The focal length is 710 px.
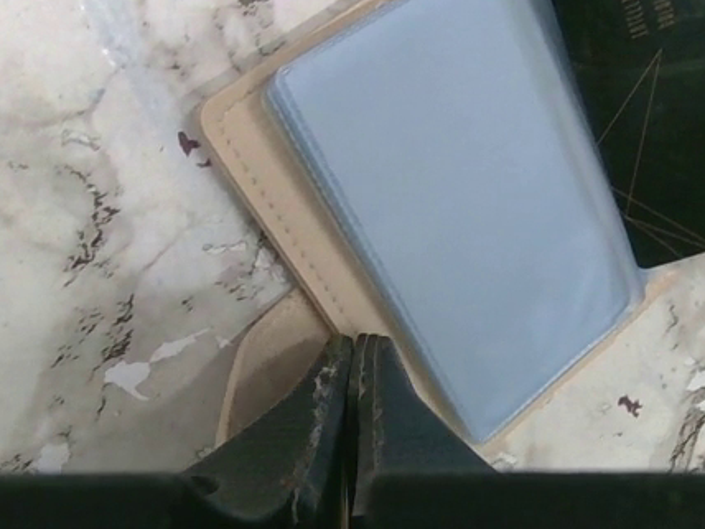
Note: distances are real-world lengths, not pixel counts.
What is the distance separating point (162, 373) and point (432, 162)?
69mm

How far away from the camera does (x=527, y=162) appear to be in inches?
6.15

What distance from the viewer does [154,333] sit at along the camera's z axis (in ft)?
0.465

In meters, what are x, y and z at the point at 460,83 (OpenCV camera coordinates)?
(0.023, -0.038, 0.147)

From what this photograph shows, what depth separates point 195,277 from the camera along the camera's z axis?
5.63 inches

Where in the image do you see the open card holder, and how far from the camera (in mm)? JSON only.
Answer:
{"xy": [457, 170], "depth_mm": 150}

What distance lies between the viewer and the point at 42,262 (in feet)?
0.434

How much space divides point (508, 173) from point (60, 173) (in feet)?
0.295

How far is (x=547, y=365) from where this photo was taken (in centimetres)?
16.7

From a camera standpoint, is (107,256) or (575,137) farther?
(575,137)

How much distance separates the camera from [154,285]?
140mm

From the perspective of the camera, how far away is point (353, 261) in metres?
0.149

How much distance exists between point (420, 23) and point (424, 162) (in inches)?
1.08

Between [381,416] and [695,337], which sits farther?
[695,337]

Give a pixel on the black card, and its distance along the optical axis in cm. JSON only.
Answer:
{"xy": [695, 55], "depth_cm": 15.0}

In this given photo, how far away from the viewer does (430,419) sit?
9.7 cm

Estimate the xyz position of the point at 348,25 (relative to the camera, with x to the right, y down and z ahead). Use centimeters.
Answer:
(-0.1, -4.7, 14.1)

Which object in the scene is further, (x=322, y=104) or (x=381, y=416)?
(x=322, y=104)

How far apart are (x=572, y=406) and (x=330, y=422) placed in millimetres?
108
